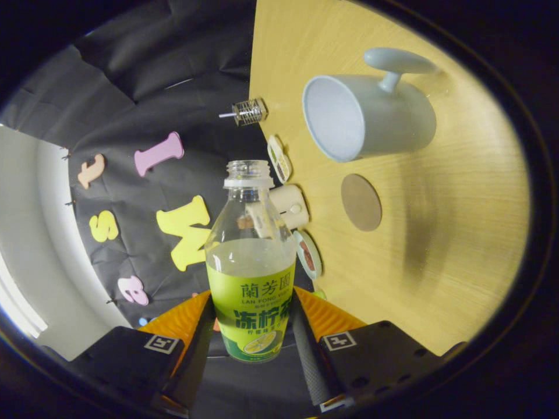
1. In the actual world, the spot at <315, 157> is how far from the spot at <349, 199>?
around 143 mm
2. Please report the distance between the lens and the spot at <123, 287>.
around 792 mm
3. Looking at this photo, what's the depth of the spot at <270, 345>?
around 113 mm
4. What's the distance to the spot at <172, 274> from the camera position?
around 831 mm
